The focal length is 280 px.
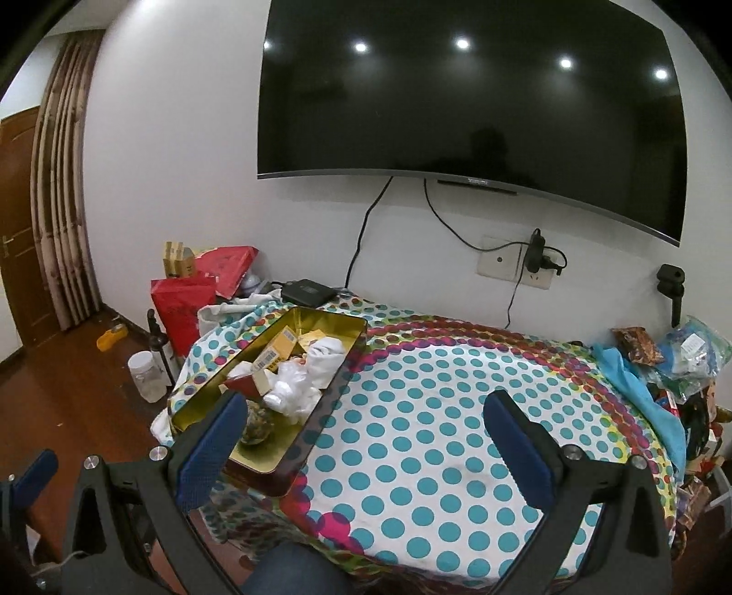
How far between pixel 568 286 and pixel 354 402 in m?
0.514

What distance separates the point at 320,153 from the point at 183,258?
0.411 meters

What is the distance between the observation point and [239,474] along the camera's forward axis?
24.3 centimetres

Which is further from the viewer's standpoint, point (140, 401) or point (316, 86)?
point (140, 401)

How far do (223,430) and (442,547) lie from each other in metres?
0.259

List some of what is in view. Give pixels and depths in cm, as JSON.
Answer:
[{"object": "polka-dot cloth", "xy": [435, 412], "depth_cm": 38.1}]

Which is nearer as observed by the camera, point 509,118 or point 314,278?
point 509,118

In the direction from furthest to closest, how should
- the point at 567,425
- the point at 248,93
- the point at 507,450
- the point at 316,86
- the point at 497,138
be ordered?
the point at 248,93 → the point at 316,86 → the point at 497,138 → the point at 567,425 → the point at 507,450

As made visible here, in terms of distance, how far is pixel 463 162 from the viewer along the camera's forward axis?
414mm

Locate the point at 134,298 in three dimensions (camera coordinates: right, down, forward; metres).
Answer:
(-1.430, -0.078, 1.315)

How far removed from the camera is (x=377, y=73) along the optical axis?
384 mm

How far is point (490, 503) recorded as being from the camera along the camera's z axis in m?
0.241

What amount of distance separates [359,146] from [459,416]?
19.39 inches

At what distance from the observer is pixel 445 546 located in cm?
20.0

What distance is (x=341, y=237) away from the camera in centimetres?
66.7

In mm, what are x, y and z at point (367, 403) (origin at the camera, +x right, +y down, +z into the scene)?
(3, 135, 395)

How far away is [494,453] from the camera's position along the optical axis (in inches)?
12.09

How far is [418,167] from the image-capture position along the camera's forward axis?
0.447 m
